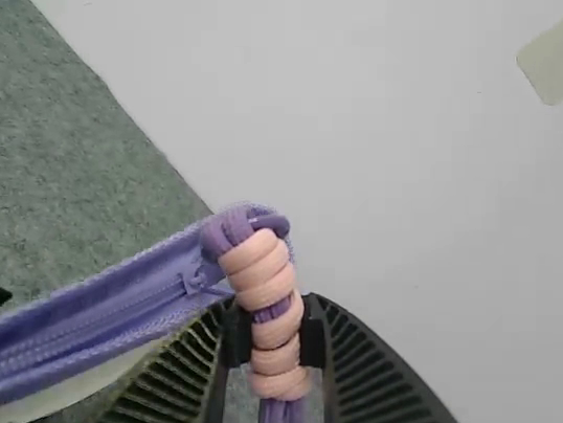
Tell me which of the point at (393, 303) and the point at (419, 22) sits nearer to the lens. the point at (419, 22)
Depth reading at the point at (302, 104)? about 49.2 cm
quick q: the point at (111, 261) under 30 cm from the cam? Yes or no? no
Does the camera see the point at (209, 139) at a greater distance than the point at (110, 209)? Yes or no? yes
Estimate the distance that separates the point at (419, 22) and the point at (302, 104). about 13.5 cm
How far is it from the point at (111, 261) over to the point at (110, 209)? about 6.3 cm
